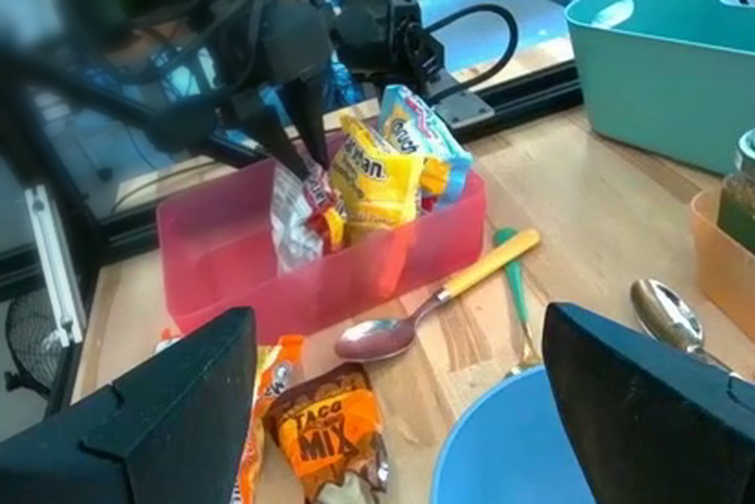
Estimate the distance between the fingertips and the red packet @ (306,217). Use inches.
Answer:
approximately 13.8 inches
